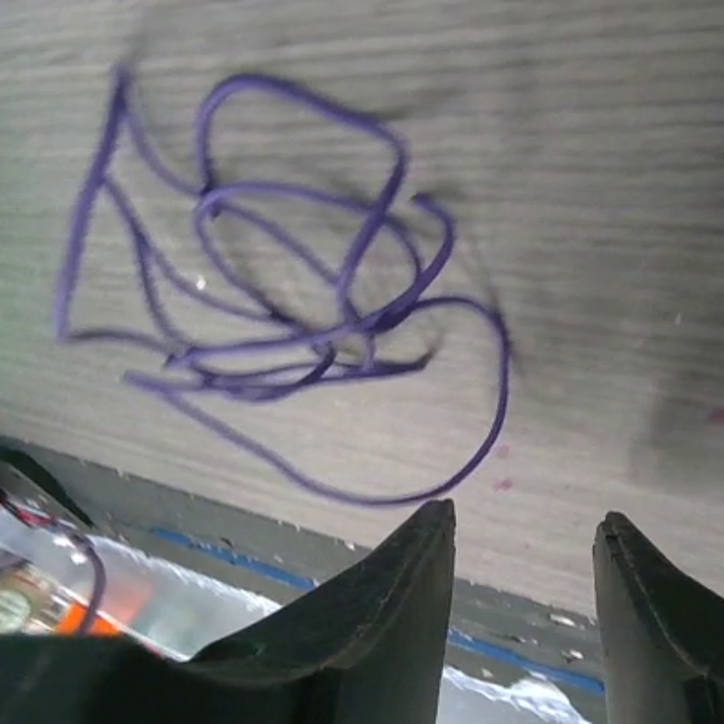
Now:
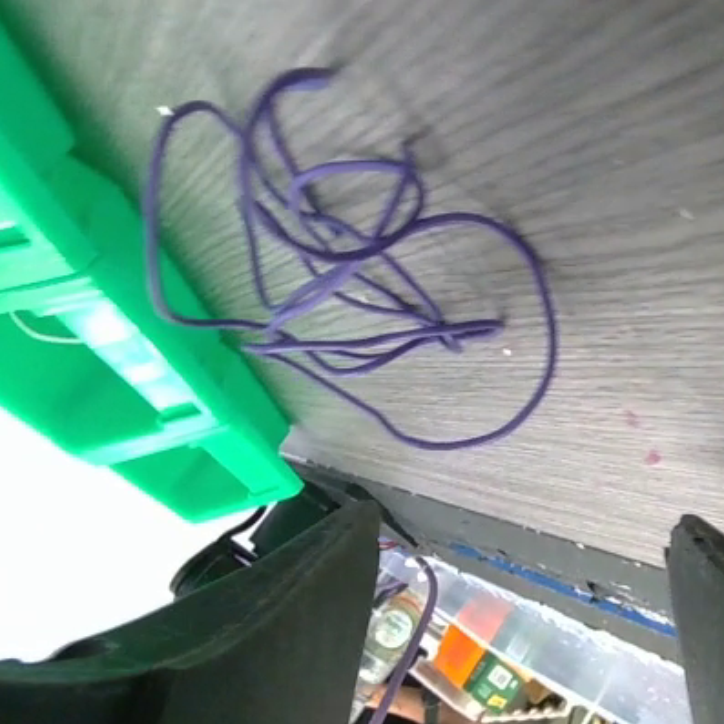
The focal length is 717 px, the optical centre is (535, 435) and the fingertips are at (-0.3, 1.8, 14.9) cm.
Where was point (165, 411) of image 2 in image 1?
out of view
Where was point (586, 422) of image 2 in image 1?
[445, 446]
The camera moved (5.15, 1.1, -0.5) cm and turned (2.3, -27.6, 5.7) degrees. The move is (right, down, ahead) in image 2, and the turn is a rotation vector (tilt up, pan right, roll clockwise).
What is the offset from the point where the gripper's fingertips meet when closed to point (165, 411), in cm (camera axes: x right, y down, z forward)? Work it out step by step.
Same point in image 1: out of view, so can't triangulate
Depth by eye ≈ 29.6 cm
Right of the camera = (x - centre x) × depth / focal length = (165 - 535) × 29.6 / 717 = -15.3 cm
Down from the camera = (y - centre y) × depth / focal length = (411 - 435) × 29.6 / 717 = -1.0 cm
From the fingertips = (right, down, depth) - fingertips = (-15.3, -1.0, 29.6) - (-0.3, 1.8, 14.9) = (-15.0, -2.8, 14.7) cm
Would closing now pinch that exact spot? no
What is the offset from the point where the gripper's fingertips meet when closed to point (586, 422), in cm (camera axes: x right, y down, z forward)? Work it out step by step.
Same point in image 1: (445, 446)
Lens distortion: small
Corrected for the turn = (445, 446) rotated by (-2.3, 27.6, -5.7) degrees = (805, 468)
Disparity in x = 805 - 586 = 219 px
Pixels from centre = 805 - 535 = 270 px
Depth = (focal length × move right - pixels from centre × move ahead) / disparity = (717 × 5.15 - 270 × (-0.5)) / 219 = (3692.55 - (-135)) / 219 = 3827.55 / 219 = 17.5 cm
Right of the camera = (x - centre x) × depth / focal length = (586 - 535) × 17.5 / 717 = 1.2 cm
Down from the camera = (y - centre y) × depth / focal length = (422 - 435) × 17.5 / 717 = -0.3 cm
From the fingertips = (right, down, depth) - fingertips = (1.2, -0.3, 17.5) - (-0.3, 1.8, 14.9) = (1.5, -2.1, 2.6) cm
Would closing now pinch that exact spot? no
